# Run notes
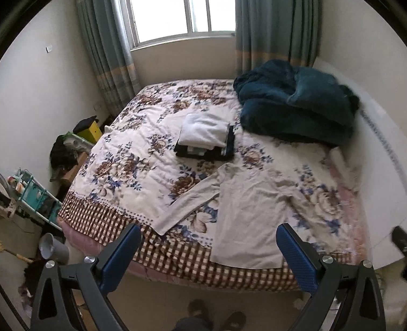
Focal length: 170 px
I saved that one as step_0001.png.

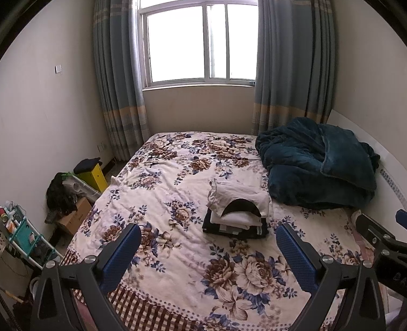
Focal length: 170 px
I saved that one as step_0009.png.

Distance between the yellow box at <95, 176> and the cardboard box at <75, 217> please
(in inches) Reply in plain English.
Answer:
It's about 17.1 inches.
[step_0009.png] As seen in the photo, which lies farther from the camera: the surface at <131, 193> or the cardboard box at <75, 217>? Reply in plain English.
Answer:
The cardboard box at <75, 217> lies farther out.
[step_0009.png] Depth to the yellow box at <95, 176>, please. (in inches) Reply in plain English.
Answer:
Maybe 50.1 inches.
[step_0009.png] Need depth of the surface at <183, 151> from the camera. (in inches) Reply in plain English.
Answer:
The surface at <183, 151> sits about 45.0 inches away.
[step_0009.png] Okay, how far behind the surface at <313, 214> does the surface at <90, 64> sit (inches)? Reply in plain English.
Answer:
It's 26.7 inches farther away.
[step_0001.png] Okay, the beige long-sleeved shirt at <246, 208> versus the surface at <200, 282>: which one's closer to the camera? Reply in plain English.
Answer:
The surface at <200, 282> is closer to the camera.
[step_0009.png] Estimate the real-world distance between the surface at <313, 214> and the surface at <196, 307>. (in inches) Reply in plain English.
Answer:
Roughly 25.5 inches in a straight line.
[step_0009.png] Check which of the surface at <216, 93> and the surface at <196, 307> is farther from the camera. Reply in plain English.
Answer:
That's the surface at <216, 93>.
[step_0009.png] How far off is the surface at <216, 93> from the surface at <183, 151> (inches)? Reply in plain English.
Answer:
Just about 26.0 inches.
